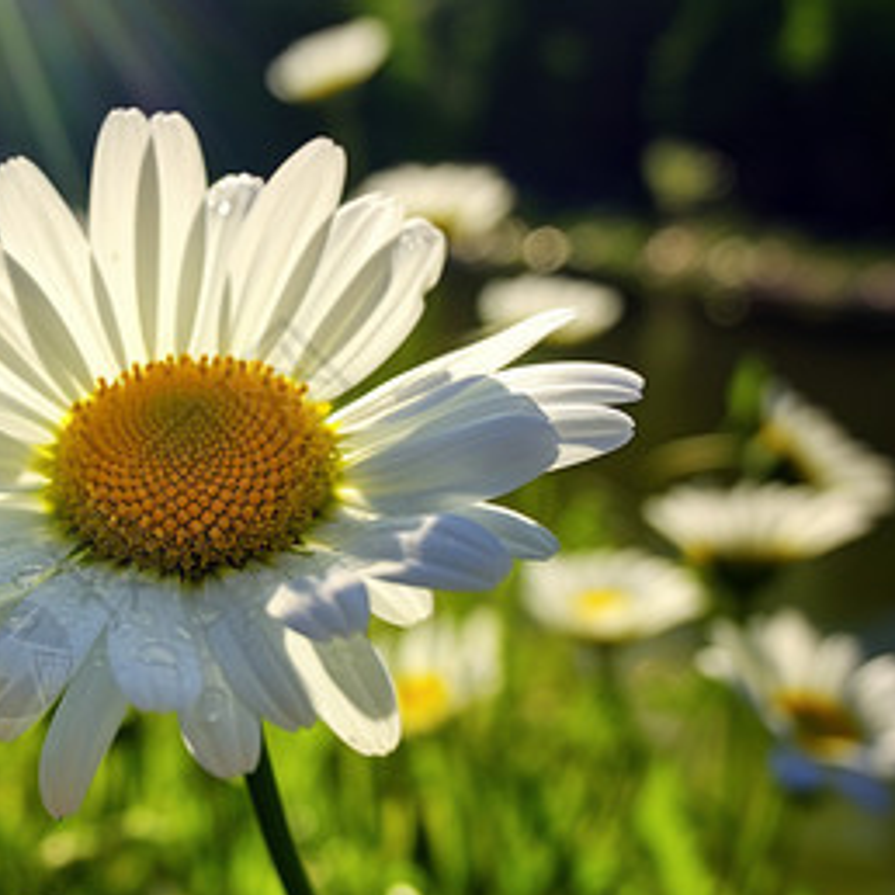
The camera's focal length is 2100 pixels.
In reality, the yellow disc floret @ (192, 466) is 0.018 m wide.
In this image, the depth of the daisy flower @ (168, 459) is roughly 0.131 m.
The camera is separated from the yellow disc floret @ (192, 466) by 0.132 m.
